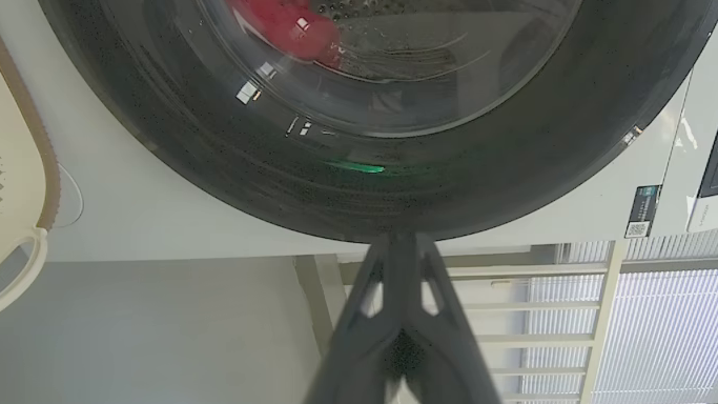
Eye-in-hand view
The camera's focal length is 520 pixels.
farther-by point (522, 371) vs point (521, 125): 162 centimeters
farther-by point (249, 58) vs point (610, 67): 8 centimeters
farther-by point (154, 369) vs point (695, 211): 41 centimeters
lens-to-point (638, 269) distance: 171 centimeters
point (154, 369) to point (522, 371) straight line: 158 centimeters
